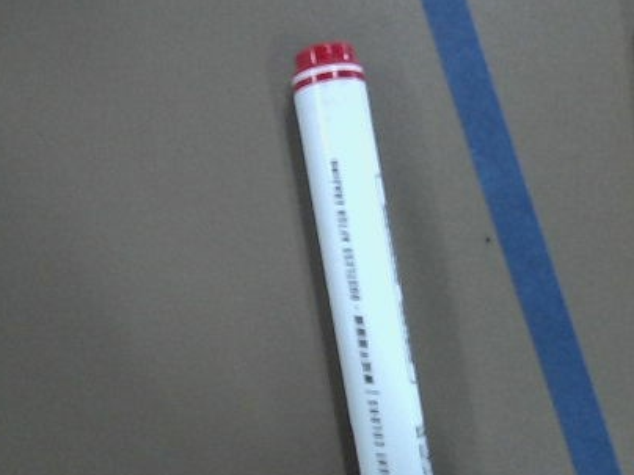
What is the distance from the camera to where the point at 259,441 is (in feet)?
0.502

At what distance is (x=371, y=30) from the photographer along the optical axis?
159 millimetres

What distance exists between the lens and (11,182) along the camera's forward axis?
0.511ft

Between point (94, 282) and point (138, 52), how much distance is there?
0.164ft

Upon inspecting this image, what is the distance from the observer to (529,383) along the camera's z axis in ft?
0.508

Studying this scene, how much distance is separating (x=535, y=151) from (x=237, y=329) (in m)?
0.075

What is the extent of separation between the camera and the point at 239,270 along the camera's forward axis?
0.155 meters

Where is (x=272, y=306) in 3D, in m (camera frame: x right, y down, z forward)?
(-0.010, 0.015, 0.155)

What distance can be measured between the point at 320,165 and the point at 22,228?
6.5cm

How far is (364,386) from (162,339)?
45 mm

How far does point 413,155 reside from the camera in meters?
0.158

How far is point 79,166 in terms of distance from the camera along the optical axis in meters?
0.156

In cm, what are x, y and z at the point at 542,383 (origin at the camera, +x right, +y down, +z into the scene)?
(4.9, 3.1, 15.5)

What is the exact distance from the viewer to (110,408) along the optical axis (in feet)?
0.502

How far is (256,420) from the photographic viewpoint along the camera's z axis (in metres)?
0.153

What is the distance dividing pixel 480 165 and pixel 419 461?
64 millimetres

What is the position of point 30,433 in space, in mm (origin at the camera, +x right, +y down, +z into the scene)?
(-60, 41, 152)

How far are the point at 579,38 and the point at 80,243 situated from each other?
117mm
